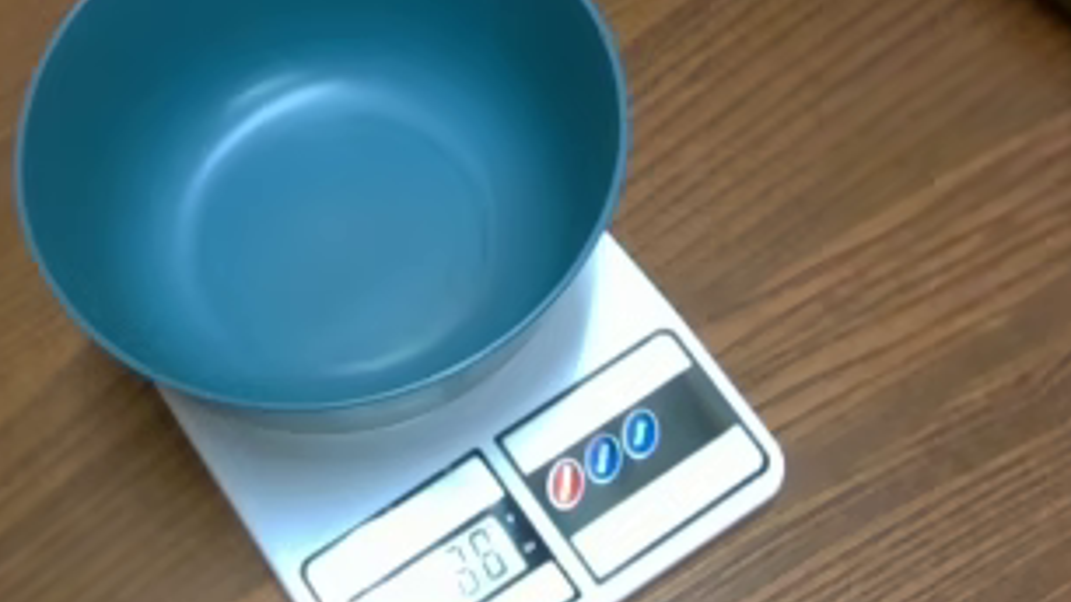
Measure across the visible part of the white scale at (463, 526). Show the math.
Physical span ~ 15.1 cm
Edge pixels: (276, 576), (682, 322)
Span in pixels = sqrt((682 - 276)**2 + (576 - 322)**2) = 479 px
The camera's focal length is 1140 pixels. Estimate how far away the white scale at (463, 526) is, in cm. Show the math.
Depth = focal length * physical span / span in pixels = 1140 * 15.1 / 479 = 35.9 cm
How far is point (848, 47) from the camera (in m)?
0.419
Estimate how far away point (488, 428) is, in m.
0.357
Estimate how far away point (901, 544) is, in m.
0.355
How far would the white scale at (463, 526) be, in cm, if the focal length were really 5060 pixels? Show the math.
Depth = focal length * physical span / span in pixels = 5060 * 15.1 / 479 = 159.5 cm
